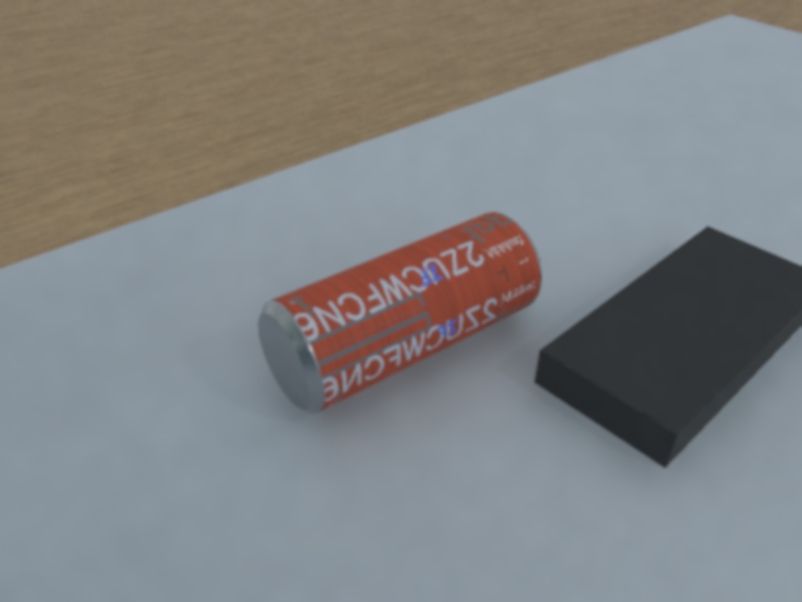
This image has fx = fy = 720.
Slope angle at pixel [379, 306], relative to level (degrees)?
35

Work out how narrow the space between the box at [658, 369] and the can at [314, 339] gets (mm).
26

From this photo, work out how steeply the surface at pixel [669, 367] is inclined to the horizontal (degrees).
0

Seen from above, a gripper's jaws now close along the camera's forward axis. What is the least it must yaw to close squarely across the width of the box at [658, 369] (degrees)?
43

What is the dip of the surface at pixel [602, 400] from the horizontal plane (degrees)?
89

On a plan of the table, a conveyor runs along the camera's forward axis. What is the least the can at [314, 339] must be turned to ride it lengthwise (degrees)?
53

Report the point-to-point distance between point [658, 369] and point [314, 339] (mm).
151

